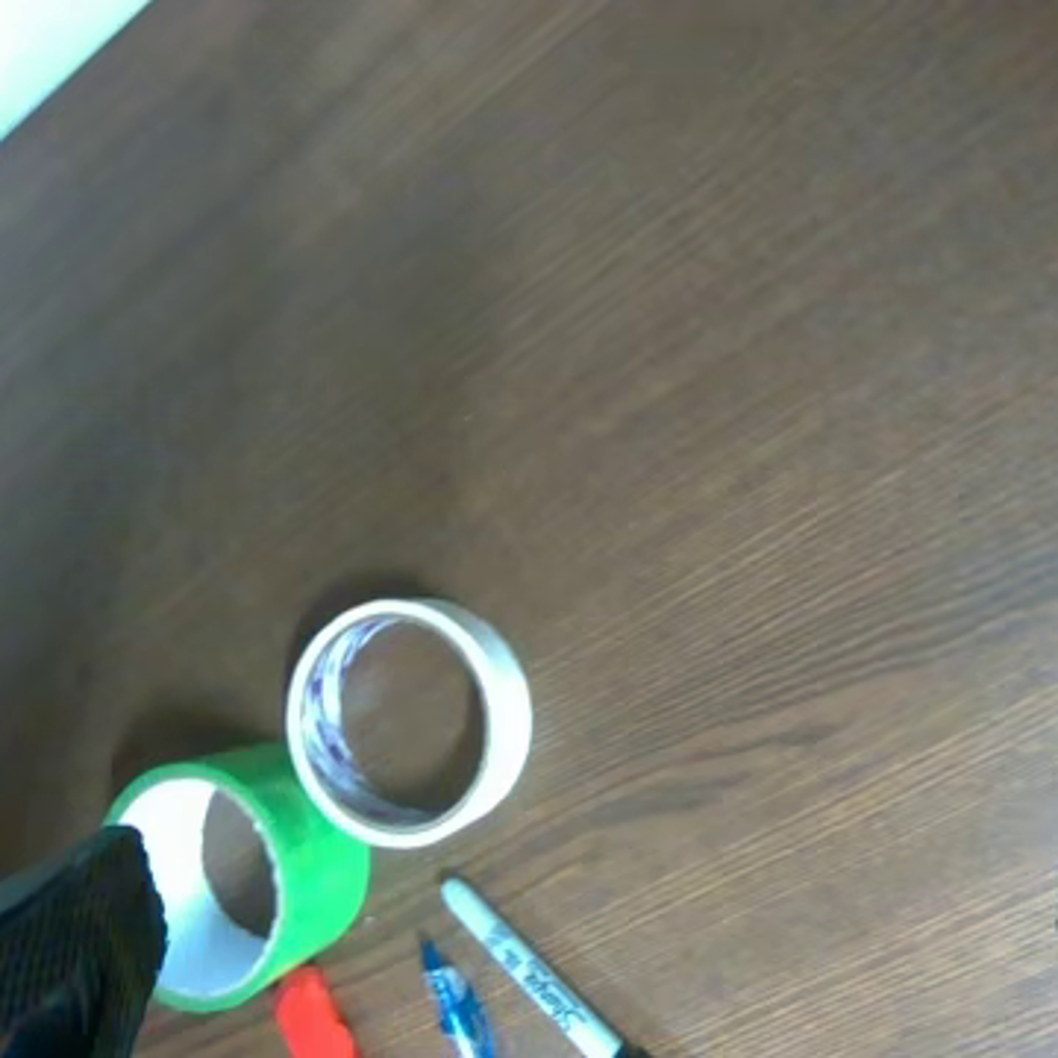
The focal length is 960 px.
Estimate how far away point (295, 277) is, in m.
0.399
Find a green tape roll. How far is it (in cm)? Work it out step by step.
Location: (221, 968)
Endpoints: (218, 757), (276, 976)
Apparent span = sqrt((276 - 218)^2 + (976 - 757)^2) = 227 px
True span ≈ 8.0 cm
Distance from the camera = focal length * true span / apparent span = 960 * 8.0 / 227 = 33.8 cm
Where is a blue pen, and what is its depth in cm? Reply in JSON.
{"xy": [462, 1015], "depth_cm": 35.6}
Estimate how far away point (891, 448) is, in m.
0.325
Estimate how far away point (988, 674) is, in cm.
31.3
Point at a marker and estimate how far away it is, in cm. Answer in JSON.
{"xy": [533, 974], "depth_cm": 34.4}
